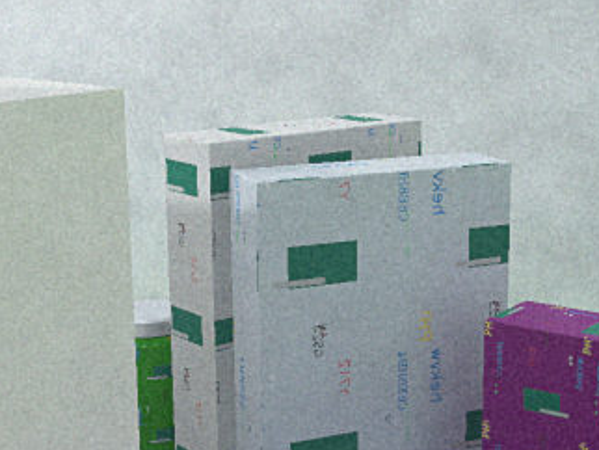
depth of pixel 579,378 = 0.83m.
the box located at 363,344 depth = 0.90m.
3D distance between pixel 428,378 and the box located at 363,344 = 0.06m.
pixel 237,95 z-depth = 1.44m.
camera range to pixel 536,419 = 0.86m.
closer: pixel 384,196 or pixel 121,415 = Pixel 121,415.
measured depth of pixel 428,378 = 0.93m.
